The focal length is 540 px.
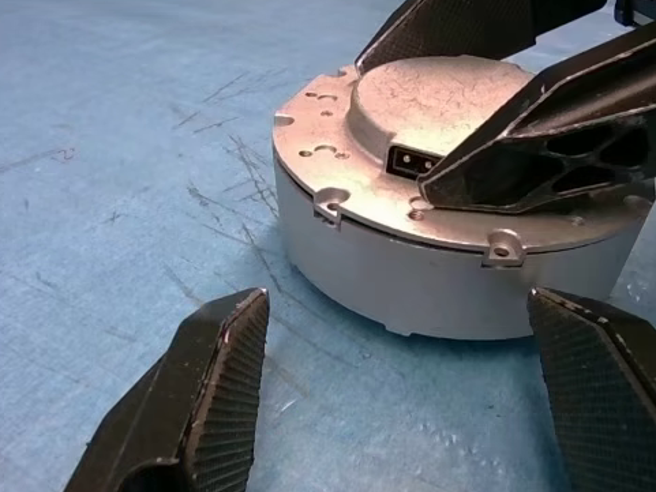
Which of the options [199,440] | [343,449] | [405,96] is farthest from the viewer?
[405,96]

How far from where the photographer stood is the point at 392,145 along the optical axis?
11.7 cm

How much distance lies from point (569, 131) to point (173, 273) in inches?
3.96

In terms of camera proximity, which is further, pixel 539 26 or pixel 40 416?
pixel 539 26

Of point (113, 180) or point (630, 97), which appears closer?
point (630, 97)

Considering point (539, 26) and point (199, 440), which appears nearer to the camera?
point (199, 440)

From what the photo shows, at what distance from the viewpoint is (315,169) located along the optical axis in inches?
4.85

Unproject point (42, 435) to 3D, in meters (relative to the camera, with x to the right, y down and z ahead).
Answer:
(-0.053, 0.036, 0.101)

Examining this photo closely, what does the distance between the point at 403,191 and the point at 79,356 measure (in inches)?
3.10

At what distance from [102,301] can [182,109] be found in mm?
122

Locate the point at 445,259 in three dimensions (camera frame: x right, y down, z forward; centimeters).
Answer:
(2.3, 0.3, 10.6)

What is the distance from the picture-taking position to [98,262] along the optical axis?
145 millimetres

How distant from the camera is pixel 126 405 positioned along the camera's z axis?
0.071 meters

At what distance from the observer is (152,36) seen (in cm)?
31.4

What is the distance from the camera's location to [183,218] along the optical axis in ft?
0.535

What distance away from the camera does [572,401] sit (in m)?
0.089

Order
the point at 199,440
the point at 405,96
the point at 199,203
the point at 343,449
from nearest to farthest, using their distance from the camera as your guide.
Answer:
the point at 199,440, the point at 343,449, the point at 405,96, the point at 199,203

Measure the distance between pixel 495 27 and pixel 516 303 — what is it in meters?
0.080

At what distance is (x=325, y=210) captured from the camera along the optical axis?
0.114 metres

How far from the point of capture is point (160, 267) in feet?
0.470

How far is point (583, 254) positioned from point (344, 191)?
0.051m

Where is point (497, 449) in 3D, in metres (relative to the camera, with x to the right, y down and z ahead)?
(0.032, 0.039, 0.099)

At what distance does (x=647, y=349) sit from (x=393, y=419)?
2.00 inches
